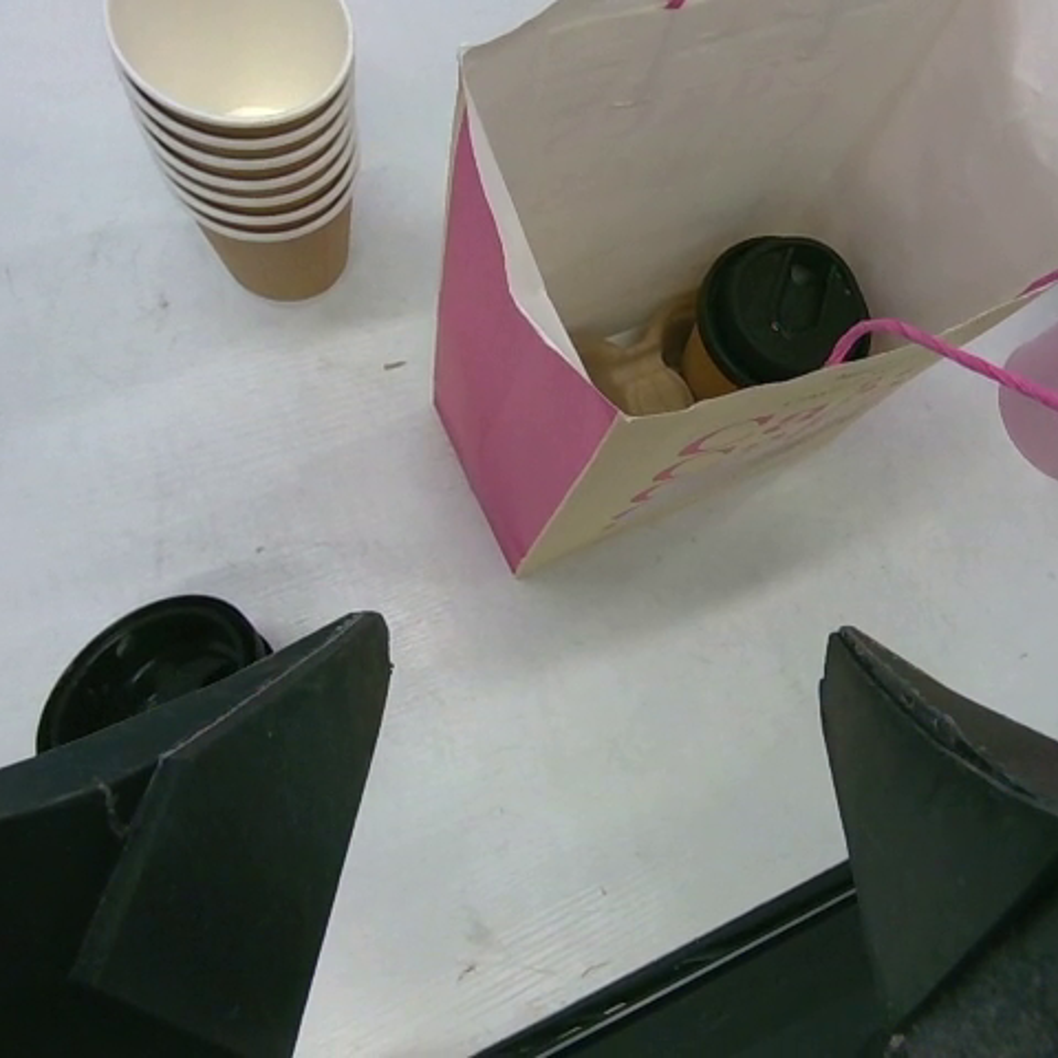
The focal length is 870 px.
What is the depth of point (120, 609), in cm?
42.5
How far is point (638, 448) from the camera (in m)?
0.25
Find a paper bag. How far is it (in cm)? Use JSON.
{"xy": [970, 144], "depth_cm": 33.9}
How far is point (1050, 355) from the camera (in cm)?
52.3
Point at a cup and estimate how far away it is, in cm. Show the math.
Position in the image: (779, 298)
Endpoints: (694, 327), (857, 289)
Size in the image = sqrt((857 - 694)**2 + (327 - 289)**2) = 167 px
True size ~ 8.4 cm
Depth = focal length * true size / size in the image = 870 * 8.4 / 167 = 43.8 cm
